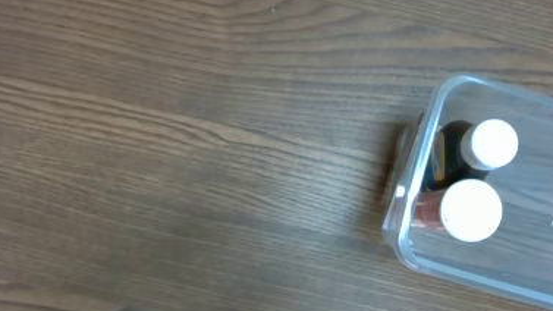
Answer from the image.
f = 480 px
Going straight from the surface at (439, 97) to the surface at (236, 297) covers 8.7 inches.
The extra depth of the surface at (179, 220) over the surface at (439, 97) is 3.3 inches.
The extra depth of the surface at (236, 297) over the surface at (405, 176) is 2.0 inches.
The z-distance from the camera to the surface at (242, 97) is 16.0 inches.
